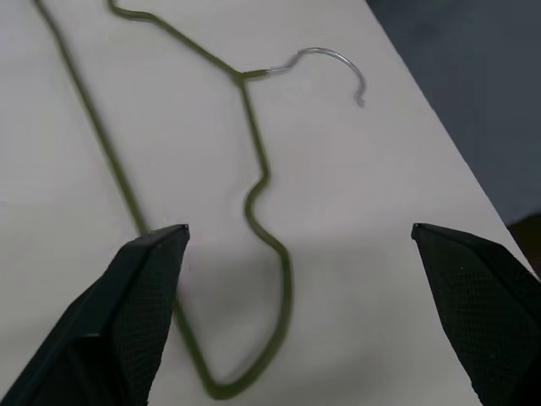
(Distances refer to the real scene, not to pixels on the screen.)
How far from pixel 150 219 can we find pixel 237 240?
0.035m

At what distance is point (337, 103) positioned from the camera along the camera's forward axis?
7.58 inches

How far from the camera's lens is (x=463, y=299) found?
0.077m

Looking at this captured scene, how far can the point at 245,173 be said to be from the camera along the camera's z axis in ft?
0.504

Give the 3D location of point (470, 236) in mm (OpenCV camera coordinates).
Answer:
(51, 9, 82)

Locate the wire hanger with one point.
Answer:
[265,178]

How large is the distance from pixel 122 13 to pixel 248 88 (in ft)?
0.286

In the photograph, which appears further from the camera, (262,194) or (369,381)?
(262,194)

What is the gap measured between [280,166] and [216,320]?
0.252 ft

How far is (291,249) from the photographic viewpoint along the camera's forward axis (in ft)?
0.456

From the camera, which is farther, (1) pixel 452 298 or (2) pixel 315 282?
(2) pixel 315 282

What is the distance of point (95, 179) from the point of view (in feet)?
0.440

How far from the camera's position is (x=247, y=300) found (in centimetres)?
12.4

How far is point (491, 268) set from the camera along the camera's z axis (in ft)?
0.223

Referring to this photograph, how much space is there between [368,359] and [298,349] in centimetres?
2.4

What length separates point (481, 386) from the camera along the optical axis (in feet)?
0.232

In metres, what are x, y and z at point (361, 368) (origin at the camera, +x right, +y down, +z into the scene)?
(0.032, 0.056, 0.112)
